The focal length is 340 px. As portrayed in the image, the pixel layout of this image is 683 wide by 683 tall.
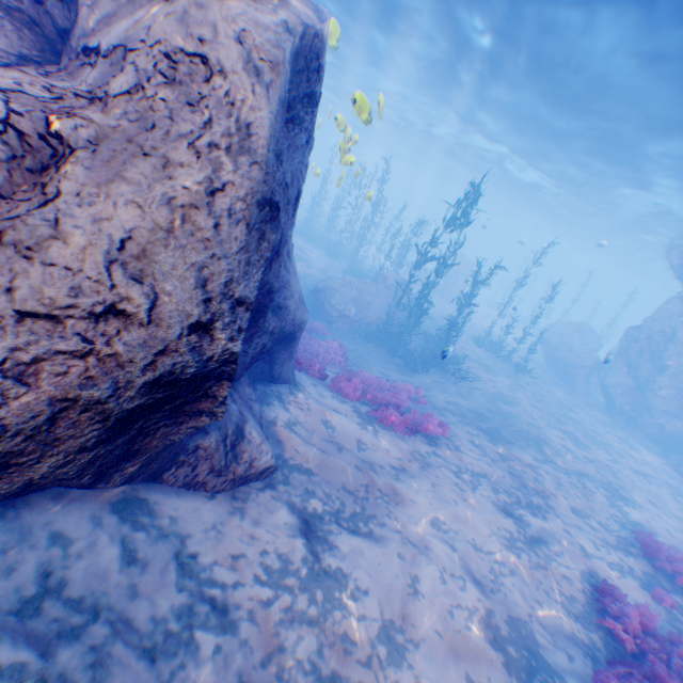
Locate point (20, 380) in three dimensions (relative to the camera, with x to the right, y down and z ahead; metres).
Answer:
(-2.20, 0.27, 2.35)

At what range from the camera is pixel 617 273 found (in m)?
61.3

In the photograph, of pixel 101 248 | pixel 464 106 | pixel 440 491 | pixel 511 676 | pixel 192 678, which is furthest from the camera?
pixel 464 106

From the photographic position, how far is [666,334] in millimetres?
18766

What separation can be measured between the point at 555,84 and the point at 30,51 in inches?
759

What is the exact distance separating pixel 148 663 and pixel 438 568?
4479mm

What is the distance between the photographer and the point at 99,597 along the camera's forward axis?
3.03 m

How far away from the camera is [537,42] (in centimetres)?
1332

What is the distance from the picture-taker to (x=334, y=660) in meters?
4.04

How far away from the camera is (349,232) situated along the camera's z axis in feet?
91.5

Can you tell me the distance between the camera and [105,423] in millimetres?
2807

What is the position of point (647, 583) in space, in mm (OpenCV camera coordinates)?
(7065, 5585, 7891)

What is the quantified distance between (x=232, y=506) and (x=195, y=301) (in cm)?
332

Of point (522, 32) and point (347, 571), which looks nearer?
point (347, 571)

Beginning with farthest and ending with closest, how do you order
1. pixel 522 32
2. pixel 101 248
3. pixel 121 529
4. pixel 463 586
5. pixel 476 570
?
1. pixel 522 32
2. pixel 476 570
3. pixel 463 586
4. pixel 121 529
5. pixel 101 248

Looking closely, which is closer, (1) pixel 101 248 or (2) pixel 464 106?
(1) pixel 101 248

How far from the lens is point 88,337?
2520 millimetres

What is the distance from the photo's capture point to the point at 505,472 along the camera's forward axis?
965 cm

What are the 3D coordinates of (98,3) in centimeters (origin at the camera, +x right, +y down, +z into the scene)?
(-266, -370, 374)

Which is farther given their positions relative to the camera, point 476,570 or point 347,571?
point 476,570

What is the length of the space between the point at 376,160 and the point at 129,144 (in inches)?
2859

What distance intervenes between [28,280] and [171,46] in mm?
2305

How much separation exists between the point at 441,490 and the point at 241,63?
8.05 metres
